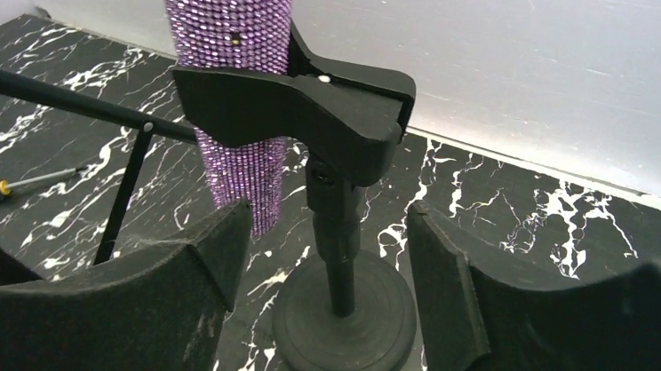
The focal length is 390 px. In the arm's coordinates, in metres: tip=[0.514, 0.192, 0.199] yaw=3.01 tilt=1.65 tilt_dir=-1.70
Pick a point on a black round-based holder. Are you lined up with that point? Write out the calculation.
Black round-based holder: at (344, 312)
Where the gripper would land if it went straight down: (326, 207)
Offset right in the image ≈ 0.001 m
Offset up in the image ≈ 0.028 m (measured parallel to the ground, though from here the point appears below the landing spot)
Image right, in the arm's axes = (cos(yaw), sin(yaw)) = (cos(3.01), sin(3.01)) = (-0.991, 0.131)
Image up, in the arm's axes = (-sin(yaw), cos(yaw)) = (-0.131, -0.991)
Move = offset right × image right + offset up × image up = 0.001 × (-0.991, 0.131) + 0.028 × (-0.131, -0.991) = (-0.005, -0.028) m
Target = tip + move = (0.514, 0.192) + (-0.005, -0.028) = (0.509, 0.164) m
Length of the move = √((-0.005)² + (-0.028)²) = 0.028 m
Lined up (within 0.02 m)? 0.028 ≥ 0.02, so no
